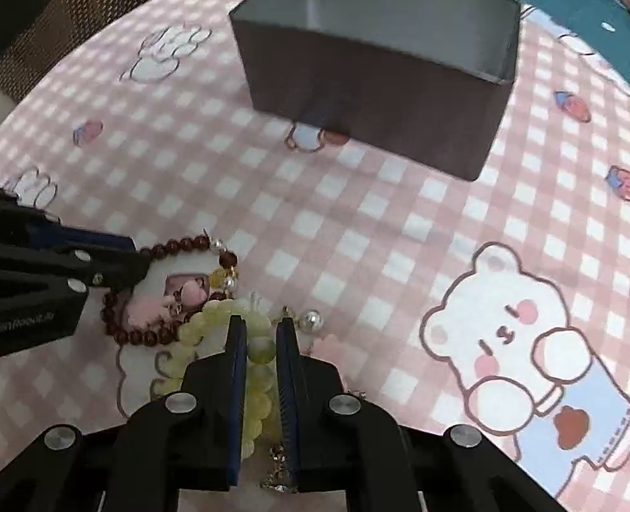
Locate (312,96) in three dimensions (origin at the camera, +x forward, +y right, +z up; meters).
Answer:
(0.197, 0.000, 0.084)

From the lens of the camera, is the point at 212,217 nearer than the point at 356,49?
No

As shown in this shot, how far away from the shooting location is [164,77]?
0.824 ft

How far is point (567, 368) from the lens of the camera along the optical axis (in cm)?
15.0

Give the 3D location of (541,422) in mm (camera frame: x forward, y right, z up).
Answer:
(141, 102, -73)

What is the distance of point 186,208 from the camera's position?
19.9 cm

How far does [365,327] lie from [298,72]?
0.13m

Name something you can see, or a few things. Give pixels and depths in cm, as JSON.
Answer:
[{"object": "open grey box", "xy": [374, 78], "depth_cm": 16.6}]

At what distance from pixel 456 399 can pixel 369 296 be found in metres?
0.06

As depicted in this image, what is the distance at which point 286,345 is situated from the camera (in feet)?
0.35

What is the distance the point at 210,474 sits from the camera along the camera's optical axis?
0.07m

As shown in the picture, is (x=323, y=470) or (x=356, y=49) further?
(x=356, y=49)

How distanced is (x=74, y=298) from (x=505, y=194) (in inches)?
7.88

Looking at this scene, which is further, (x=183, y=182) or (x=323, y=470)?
(x=183, y=182)

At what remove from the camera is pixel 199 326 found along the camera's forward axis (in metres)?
0.16

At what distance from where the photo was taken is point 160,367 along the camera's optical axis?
0.16 metres

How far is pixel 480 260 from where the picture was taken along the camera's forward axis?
0.578 ft

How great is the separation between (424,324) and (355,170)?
0.285 feet
